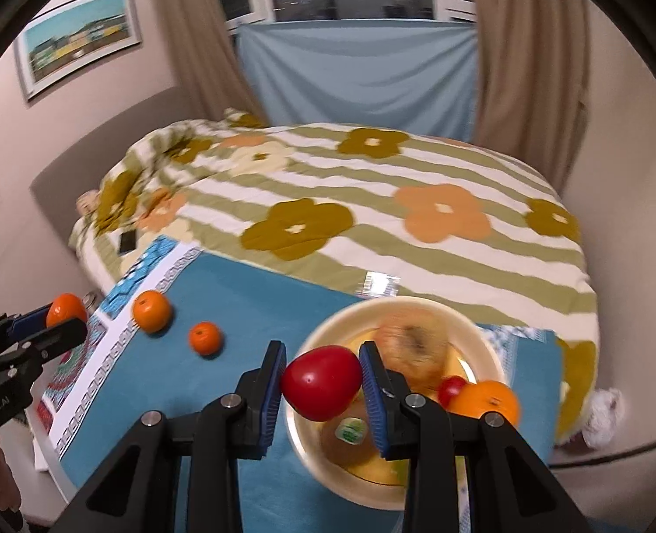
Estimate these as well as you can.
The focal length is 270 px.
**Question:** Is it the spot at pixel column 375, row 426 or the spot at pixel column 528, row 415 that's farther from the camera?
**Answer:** The spot at pixel column 528, row 415

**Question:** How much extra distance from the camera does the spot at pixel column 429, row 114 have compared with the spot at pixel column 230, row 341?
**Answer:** 35.0 in

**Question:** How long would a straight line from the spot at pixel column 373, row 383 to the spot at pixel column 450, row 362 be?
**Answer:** 7.7 in

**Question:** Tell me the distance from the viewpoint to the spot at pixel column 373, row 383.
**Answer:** 3.4 in

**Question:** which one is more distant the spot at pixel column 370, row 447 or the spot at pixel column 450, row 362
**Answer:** The spot at pixel column 450, row 362

